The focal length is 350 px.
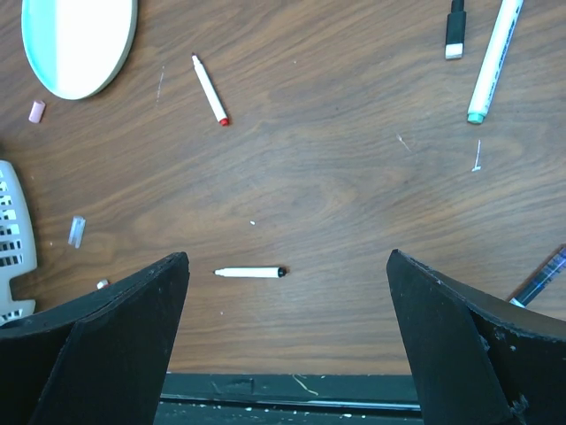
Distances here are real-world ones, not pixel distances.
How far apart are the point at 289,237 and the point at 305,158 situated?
7.9cm

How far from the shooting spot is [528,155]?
254 millimetres

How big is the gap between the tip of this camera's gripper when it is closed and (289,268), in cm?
19.9

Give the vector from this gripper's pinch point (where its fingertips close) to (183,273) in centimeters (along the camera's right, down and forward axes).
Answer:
(-4.3, 0.5, -0.6)

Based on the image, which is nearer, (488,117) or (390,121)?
(488,117)

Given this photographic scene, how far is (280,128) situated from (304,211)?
0.271 ft

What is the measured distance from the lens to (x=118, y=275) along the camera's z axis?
0.454 m

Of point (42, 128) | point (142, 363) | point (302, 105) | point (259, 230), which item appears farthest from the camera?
point (42, 128)

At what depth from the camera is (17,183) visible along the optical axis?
51.2 centimetres

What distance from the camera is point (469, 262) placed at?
277 mm

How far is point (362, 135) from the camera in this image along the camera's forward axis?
0.997 feet

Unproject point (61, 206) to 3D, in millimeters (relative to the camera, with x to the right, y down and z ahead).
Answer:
(-327, -16, 492)

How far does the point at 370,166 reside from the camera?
0.303 metres

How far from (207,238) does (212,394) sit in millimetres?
185

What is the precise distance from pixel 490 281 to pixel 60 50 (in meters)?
0.563

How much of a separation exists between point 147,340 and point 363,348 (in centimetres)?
25.5

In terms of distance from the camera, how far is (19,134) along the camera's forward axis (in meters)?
0.520

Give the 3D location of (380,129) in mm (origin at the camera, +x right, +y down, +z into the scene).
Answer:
(77, -75, 297)

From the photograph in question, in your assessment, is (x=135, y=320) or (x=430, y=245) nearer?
(x=135, y=320)

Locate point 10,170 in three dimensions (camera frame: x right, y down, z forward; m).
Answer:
(-0.416, -0.071, 0.510)

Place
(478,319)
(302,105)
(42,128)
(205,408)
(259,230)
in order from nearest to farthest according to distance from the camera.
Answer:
(478,319) → (302,105) → (259,230) → (205,408) → (42,128)

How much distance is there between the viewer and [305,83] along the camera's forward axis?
0.322 meters

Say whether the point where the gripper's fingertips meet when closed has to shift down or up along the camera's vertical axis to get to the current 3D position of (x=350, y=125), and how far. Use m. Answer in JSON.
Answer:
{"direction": "up", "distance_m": 0.100}

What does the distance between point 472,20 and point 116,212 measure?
430 millimetres

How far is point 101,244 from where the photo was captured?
0.462m

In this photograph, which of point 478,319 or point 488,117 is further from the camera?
point 488,117

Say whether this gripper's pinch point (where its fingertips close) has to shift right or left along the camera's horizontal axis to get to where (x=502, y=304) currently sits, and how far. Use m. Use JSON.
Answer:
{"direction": "right", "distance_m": 0.058}
